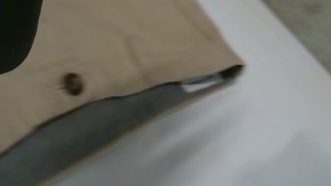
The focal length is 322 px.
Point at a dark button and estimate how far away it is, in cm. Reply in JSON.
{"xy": [74, 84], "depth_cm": 25.5}
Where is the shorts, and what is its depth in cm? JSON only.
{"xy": [114, 12], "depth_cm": 33.0}
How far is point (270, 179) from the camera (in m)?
0.320
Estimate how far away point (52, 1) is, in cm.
30.1
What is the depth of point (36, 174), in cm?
21.2
